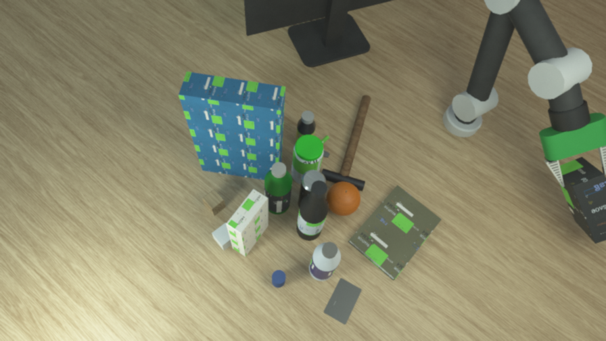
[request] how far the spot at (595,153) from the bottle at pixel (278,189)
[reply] 906 mm
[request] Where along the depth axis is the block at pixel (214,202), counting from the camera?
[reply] 940 mm
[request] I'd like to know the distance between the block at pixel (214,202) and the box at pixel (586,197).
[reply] 800 mm
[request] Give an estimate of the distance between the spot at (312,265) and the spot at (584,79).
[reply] 656 mm
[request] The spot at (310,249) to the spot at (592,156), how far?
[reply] 832 mm
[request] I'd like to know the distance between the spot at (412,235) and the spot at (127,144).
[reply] 742 mm
